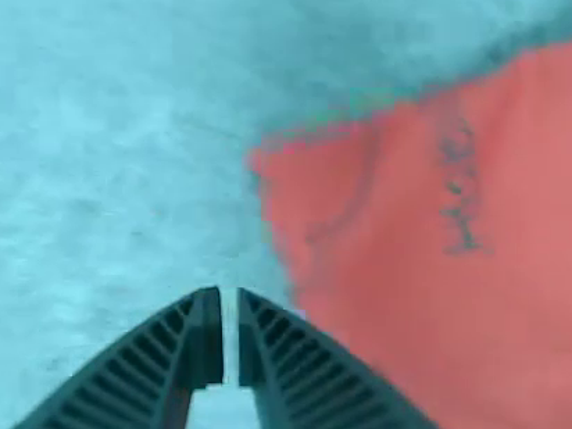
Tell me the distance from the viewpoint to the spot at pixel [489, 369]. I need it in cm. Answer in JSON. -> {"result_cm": 25}
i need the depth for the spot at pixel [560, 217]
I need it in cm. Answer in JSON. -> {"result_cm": 25}
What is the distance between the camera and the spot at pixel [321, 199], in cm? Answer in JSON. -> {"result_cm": 26}
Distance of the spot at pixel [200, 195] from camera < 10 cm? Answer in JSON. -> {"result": false}
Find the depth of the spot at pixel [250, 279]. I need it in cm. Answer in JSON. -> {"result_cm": 26}
